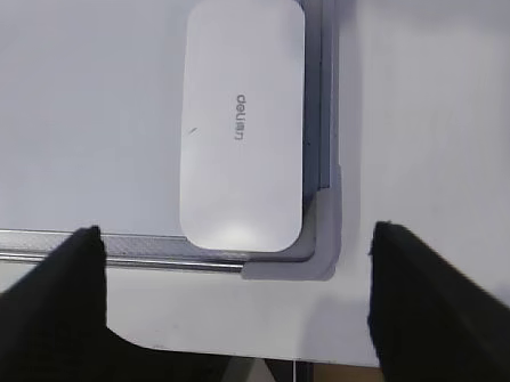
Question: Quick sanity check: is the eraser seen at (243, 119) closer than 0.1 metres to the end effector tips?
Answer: no

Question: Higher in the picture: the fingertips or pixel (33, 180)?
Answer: pixel (33, 180)

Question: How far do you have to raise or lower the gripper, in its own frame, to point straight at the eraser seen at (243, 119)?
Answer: 0.032 metres down

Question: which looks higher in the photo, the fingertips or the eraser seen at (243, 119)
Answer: the eraser seen at (243, 119)

